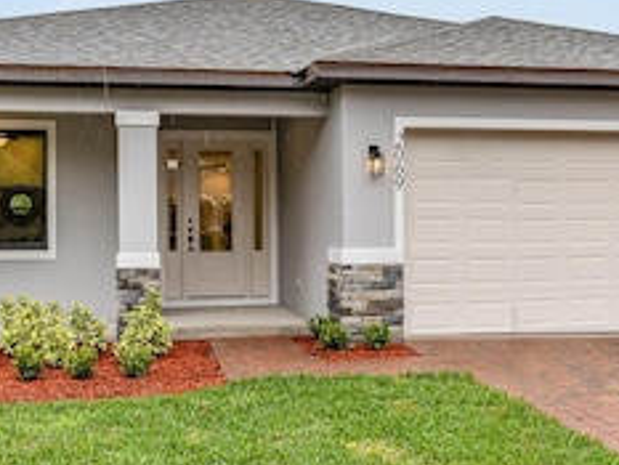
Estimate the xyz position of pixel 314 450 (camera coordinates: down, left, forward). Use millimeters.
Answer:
(1340, -24, 5068)

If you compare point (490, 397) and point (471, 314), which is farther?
point (471, 314)

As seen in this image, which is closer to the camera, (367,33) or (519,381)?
(519,381)

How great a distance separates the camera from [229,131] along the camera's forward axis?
37.4 ft

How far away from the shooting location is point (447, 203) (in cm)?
924

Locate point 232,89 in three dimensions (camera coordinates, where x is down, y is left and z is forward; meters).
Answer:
(-1.58, 0.86, 8.98)

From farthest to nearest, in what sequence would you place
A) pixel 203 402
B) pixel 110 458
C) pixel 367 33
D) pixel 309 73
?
pixel 367 33, pixel 309 73, pixel 203 402, pixel 110 458

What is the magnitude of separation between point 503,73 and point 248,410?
4705 mm

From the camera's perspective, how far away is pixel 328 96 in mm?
9220

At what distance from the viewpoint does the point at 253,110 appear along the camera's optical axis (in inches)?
359

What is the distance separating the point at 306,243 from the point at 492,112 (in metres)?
2.70

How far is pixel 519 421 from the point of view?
5831 millimetres

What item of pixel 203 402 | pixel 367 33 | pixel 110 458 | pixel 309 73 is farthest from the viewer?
pixel 367 33

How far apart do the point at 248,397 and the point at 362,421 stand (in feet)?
3.47

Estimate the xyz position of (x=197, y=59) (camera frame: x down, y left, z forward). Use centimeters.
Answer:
(-193, 126, 908)

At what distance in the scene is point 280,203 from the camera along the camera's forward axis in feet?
37.6

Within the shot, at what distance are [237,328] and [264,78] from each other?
2.90 metres

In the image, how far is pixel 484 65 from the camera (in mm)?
8646

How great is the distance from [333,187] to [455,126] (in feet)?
4.88

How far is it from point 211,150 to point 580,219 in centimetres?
502

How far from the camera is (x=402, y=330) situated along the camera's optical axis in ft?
29.5

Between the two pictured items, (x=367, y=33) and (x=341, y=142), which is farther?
(x=367, y=33)

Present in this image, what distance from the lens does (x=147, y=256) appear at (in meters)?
8.55
